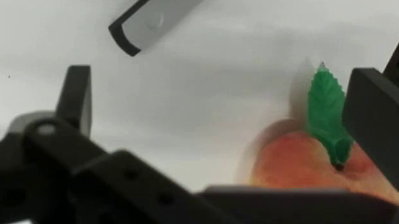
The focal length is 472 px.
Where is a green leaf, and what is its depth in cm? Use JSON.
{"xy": [327, 111], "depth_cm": 23.5}
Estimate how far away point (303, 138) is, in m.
0.242
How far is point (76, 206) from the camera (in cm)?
9.7
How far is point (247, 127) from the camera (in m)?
0.259
